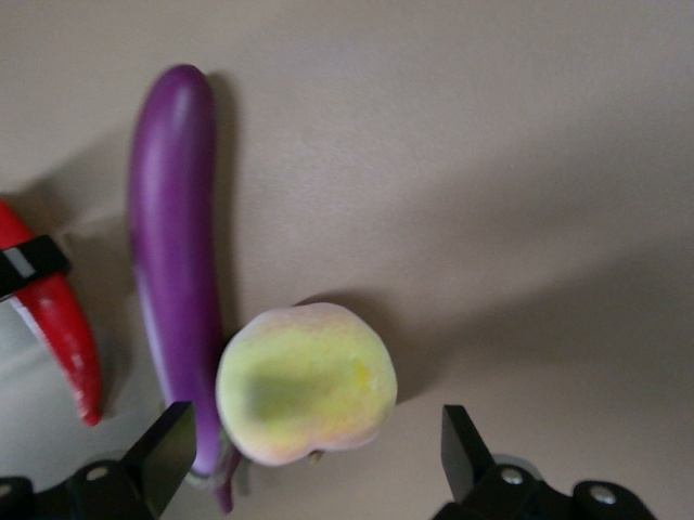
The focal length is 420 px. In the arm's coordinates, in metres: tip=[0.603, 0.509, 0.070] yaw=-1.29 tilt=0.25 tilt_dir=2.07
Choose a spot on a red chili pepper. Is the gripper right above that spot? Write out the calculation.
Red chili pepper: at (47, 303)
Spot straight below the gripper: (326, 406)
Error right in the image ≈ -0.174 m
Error up in the image ≈ 0.025 m
Image right, in the arm's axes = (cos(yaw), sin(yaw)) = (cos(-1.29), sin(-1.29)) = (0.277, -0.961)
Image up, in the arm's axes = (-sin(yaw), cos(yaw)) = (0.961, 0.277)
Move = error right × image right + error up × image up = -0.174 × (0.277, -0.961) + 0.025 × (0.961, 0.277) = (-0.024, 0.174) m
New position = tip + move = (0.603, 0.509) + (-0.024, 0.174) = (0.579, 0.683) m
Distance to move = √((-0.024)² + 0.174²) = 0.176 m
Lined up (within 0.02 m)? 0.176 ≥ 0.02, so no
